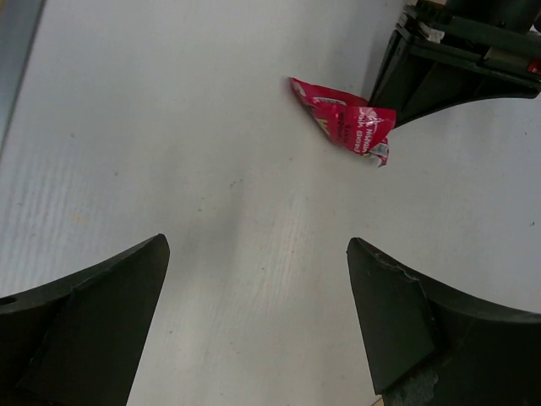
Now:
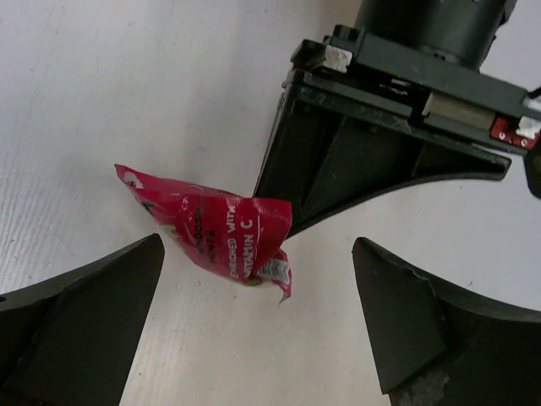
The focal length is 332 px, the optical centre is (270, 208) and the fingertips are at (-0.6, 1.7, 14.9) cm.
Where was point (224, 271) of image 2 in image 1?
[351, 147]
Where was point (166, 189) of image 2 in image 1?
[321, 96]
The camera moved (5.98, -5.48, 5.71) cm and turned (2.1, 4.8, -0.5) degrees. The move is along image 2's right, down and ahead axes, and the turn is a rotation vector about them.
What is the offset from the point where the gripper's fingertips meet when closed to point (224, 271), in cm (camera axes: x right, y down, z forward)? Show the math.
Match in image 1: (351, 147)
Lens distortion: small
Corrected for the turn = (351, 147) rotated by (-2.1, -4.8, 0.5) degrees = (322, 161)
Shift in y = 161 - 271 = -110 px
Pixels from centre = 161 - 208 = -47 px
Depth = (focal length * move down - pixels from centre * move ahead) / shift = (332 * (-5.48) - (-47) * 5.71) / (-110) = (-1819.36 - (-268.37)) / (-110) = -1550.99 / (-110) = 14.1 cm
Right of the camera = (x - centre x) * depth / focal length = (224 - 270) * 14.1 / 332 = -2.0 cm
Down from the camera = (y - centre y) * depth / focal length = (271 - 208) * 14.1 / 332 = 2.7 cm
Offset = (right, down, depth) - fingertips = (-2.0, 2.7, 14.1) - (-0.6, 1.7, 14.9) = (-1.4, 1.0, -0.8) cm
Would closing now pinch that exact spot? yes
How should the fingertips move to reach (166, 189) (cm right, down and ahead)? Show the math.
Match in image 1: (321, 96)
Lens distortion: small
Corrected for the turn = (321, 96) rotated by (-2.1, -4.8, 0.5) degrees = (293, 111)
Shift in x = 293 - 166 = 127 px
Pixels from centre = 293 - 270 = 23 px
Depth = (focal length * move right - pixels from centre * move ahead) / shift = (332 * 5.98 - 23 * 5.71) / 127 = (1985.36 - 131.33) / 127 = 1854.03 / 127 = 14.6 cm
Right of the camera = (x - centre x) * depth / focal length = (166 - 270) * 14.6 / 332 = -4.6 cm
Down from the camera = (y - centre y) * depth / focal length = (189 - 208) * 14.6 / 332 = -0.8 cm
Offset = (right, down, depth) - fingertips = (-4.6, -0.8, 14.6) - (-0.6, 1.7, 14.9) = (-4.0, -2.5, -0.3) cm
Would closing now pinch that exact spot? no
